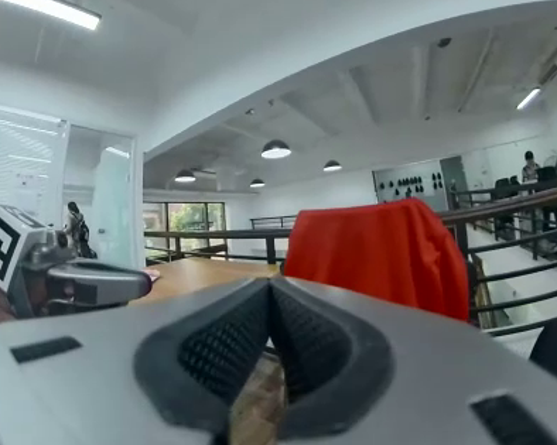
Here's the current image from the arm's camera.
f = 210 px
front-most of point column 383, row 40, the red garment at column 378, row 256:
the red garment at column 378, row 256
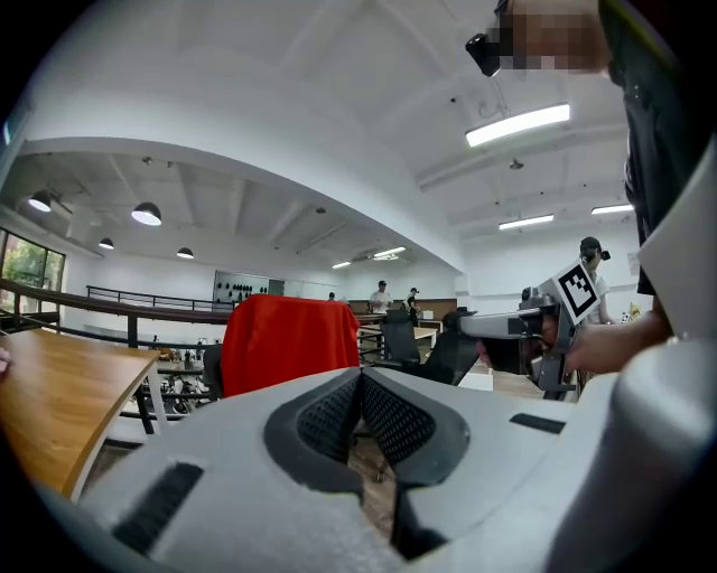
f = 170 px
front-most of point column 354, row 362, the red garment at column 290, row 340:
the red garment at column 290, row 340
